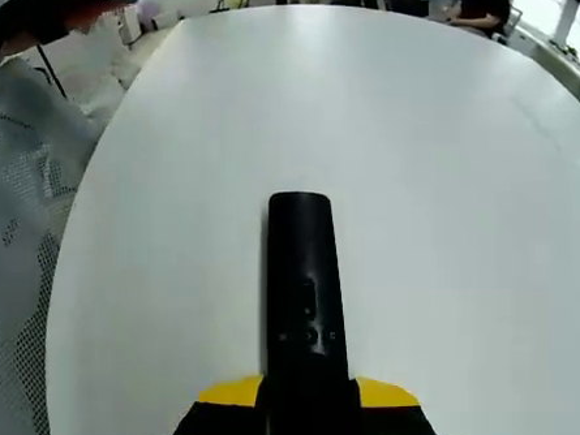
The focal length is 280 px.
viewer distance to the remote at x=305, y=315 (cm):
12
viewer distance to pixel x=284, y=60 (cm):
31
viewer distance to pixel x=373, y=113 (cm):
24
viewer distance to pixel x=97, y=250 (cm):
16
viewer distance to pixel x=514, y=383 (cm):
10
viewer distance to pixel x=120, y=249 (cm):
16
